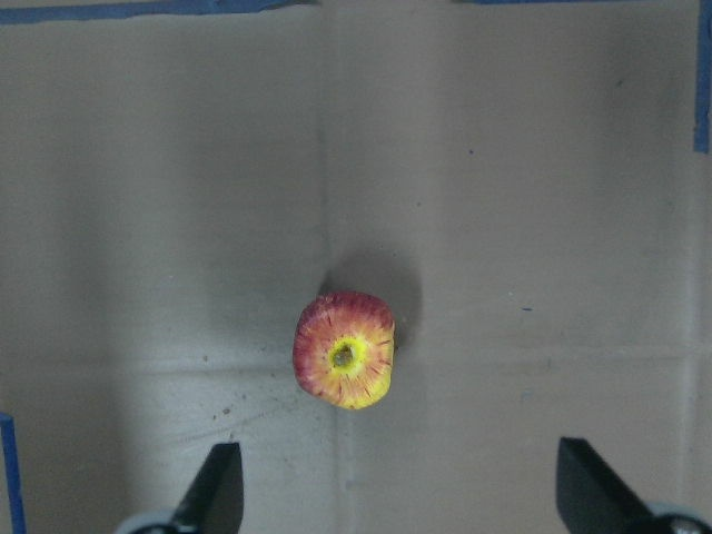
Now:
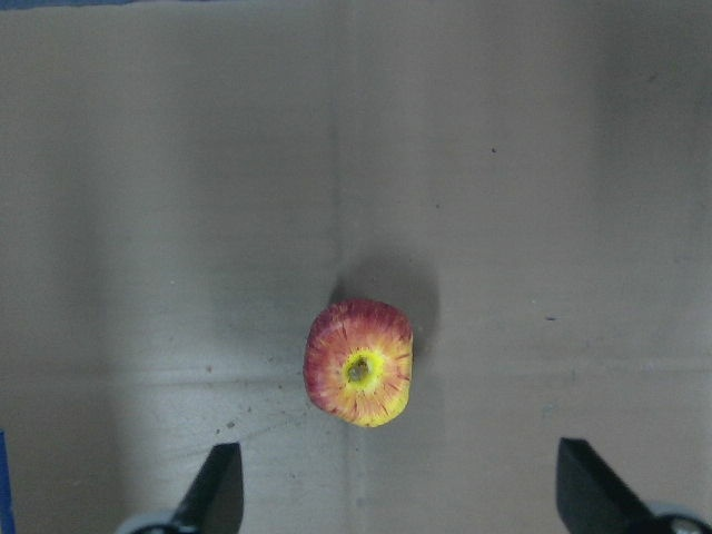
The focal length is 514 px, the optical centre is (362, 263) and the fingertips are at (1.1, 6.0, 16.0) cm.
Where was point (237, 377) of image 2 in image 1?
[232, 366]
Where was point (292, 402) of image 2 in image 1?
[283, 389]
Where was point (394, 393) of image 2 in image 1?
[376, 376]
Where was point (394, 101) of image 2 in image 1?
[377, 107]
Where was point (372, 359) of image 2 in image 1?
[355, 345]
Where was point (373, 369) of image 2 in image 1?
[356, 355]
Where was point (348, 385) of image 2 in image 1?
[333, 369]
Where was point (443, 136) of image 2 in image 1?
[424, 138]
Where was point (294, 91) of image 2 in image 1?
[284, 98]
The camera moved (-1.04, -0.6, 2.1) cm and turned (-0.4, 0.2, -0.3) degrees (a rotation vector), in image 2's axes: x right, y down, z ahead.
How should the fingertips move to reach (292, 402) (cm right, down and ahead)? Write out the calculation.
Same point in image 1: (283, 389)
Lens distortion: small
With the camera's turn undone = (283, 389) rotated by (0.4, -0.2, 0.3) degrees = (281, 385)
Disparity in y = 385 - 402 = -17 px
Pixels from centre = 385 - 263 = 122 px
Depth = (focal length · move down - pixels from centre · move ahead) / disparity = (514 · (-0.6) - 122 · 2.1) / (-17) = (-308.4 - 256.2) / (-17) = -564.6 / (-17) = 33.2 cm
Right of the camera = (x - centre x) · depth / focal length = (292 - 362) · 33.2 / 514 = -4.5 cm
Down from the camera = (y - centre y) · depth / focal length = (402 - 263) · 33.2 / 514 = 9.0 cm
Offset = (right, down, depth) - fingertips = (-4.5, 9.0, 33.2) - (1.1, 6.0, 16.0) = (-5.6, 3.0, 17.2) cm
Between the fingers? no
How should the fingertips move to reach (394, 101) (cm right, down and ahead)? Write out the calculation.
Same point in image 1: (377, 107)
Lens distortion: small
With the camera's turn undone = (377, 107) rotated by (0.4, -0.2, 0.3) degrees = (376, 103)
Disparity in x = 376 - 394 = -18 px
Pixels from centre = 376 - 362 = 14 px
Depth = (focal length · move right - pixels from centre · move ahead) / disparity = (514 · (-1.04) - 14 · 2.1) / (-18) = (-534.56 - 29.4) / (-18) = -563.96 / (-18) = 31.3 cm
Right of the camera = (x - centre x) · depth / focal length = (394 - 362) · 31.3 / 514 = 1.9 cm
Down from the camera = (y - centre y) · depth / focal length = (101 - 263) · 31.3 / 514 = -9.9 cm
Offset = (right, down, depth) - fingertips = (1.9, -9.9, 31.3) - (1.1, 6.0, 16.0) = (0.8, -15.9, 15.3) cm
Between the fingers? no
